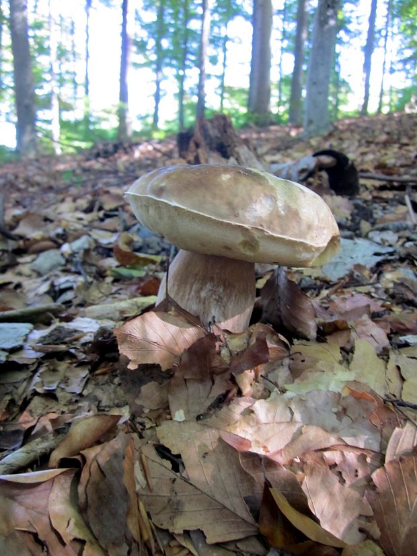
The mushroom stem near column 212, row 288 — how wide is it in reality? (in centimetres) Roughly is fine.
6 cm
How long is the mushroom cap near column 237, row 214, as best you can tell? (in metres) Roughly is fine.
0.12 m
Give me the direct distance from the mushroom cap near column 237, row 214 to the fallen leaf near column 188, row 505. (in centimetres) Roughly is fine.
15 cm
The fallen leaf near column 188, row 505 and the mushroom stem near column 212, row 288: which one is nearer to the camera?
The fallen leaf
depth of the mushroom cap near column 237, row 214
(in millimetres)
271 mm
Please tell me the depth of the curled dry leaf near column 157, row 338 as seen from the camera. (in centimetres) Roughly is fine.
30 cm
